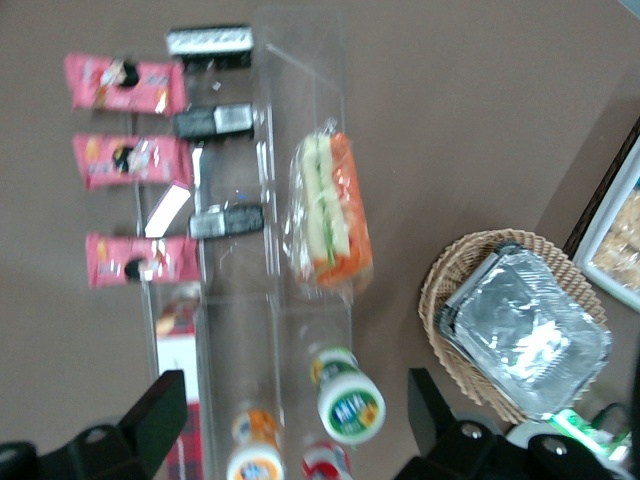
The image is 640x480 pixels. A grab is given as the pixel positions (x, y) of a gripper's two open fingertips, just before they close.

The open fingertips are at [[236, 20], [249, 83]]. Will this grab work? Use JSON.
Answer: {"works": true}

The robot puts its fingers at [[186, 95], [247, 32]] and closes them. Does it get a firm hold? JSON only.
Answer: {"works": false, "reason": "slips"}

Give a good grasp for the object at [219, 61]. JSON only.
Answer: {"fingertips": [[211, 89], [216, 16]]}

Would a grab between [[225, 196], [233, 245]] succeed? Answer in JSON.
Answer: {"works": true}

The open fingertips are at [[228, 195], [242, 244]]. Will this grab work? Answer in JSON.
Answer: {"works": true}

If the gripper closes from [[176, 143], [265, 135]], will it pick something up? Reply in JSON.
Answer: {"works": true}

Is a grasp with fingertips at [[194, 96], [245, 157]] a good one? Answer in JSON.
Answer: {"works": true}

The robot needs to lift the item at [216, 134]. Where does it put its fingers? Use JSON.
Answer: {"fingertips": [[216, 101], [224, 154]]}

